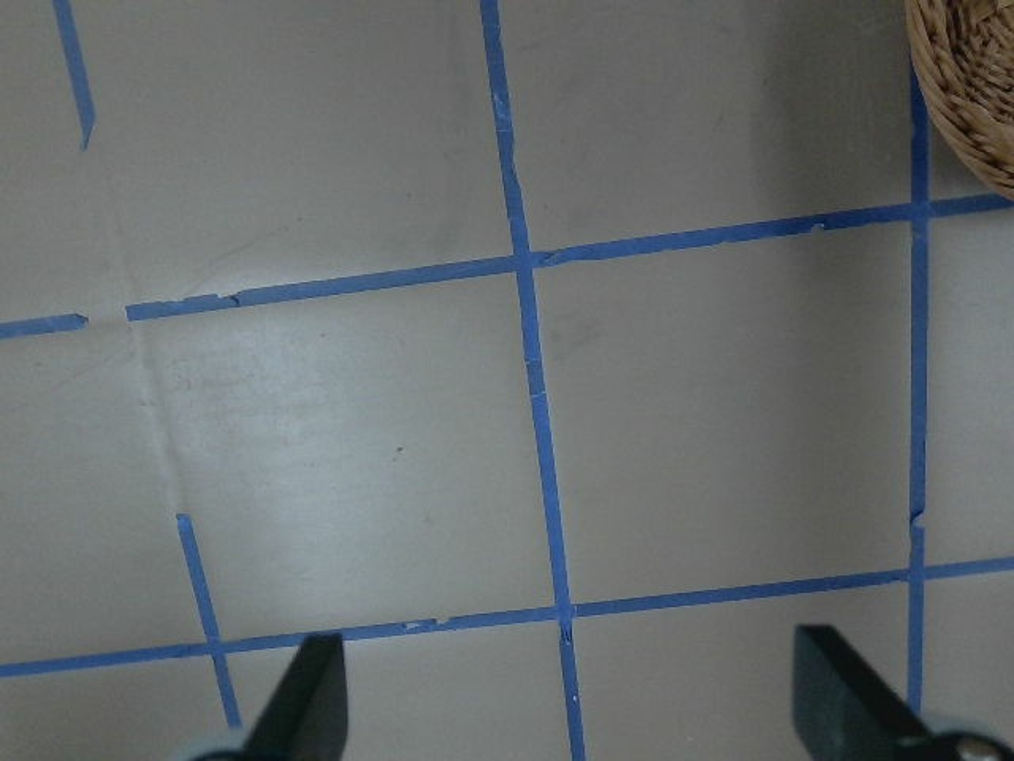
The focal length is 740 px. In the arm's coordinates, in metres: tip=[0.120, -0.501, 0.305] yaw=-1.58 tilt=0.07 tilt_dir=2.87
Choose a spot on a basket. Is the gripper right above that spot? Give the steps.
Basket: pixel (962, 38)
Where the gripper would land: (542, 390)
Gap right in the image: about 0.229 m
Gap up in the image: about 0.194 m
Image right, in the arm's axes = (cos(yaw), sin(yaw)) = (cos(-1.58), sin(-1.58)) = (-0.009, -1.000)
Image up, in the arm's axes = (-sin(yaw), cos(yaw)) = (1.000, -0.009)
Move = gap right * image right + gap up * image up = 0.229 * (-0.009, -1.000) + 0.194 * (1.000, -0.009) = (0.192, -0.231) m
New position = tip + move = (0.120, -0.501) + (0.192, -0.231) = (0.312, -0.732) m
Length of the move = sqrt(0.192^2 + (-0.231)^2) = 0.300 m
Lined up (within 0.02 m)? 0.300 >= 0.02, so no
